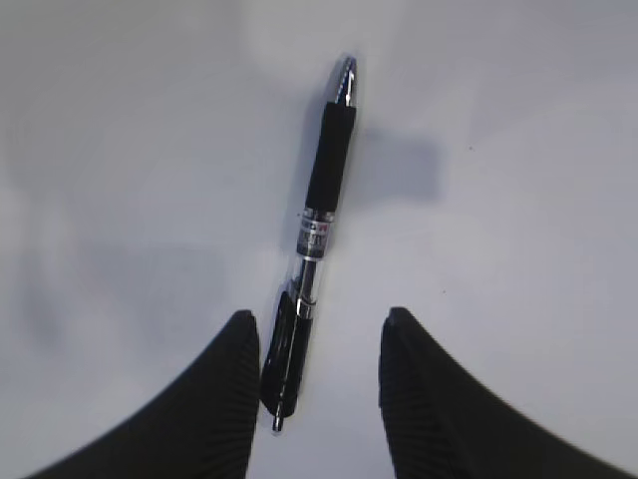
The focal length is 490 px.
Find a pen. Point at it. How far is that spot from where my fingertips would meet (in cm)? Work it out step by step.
Where the fingertips would meet: at (316, 323), depth ≈ 12.1 cm
Pen: at (297, 301), depth ≈ 18.8 cm
Ahead = object depth − fingertip depth = 18.8 − 12.1 = 6.7 cm
Right of the fingertips ≈ -0.8 cm
Down from the fingertips ≈ 0.6 cm
Straight-line distance = √(ahead² + right² + down²) = √(6.7² + (-0.8)² + 0.6²) = 6.8 cm
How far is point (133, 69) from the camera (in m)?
0.179
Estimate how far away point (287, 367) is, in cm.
19.3
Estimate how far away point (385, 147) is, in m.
0.180
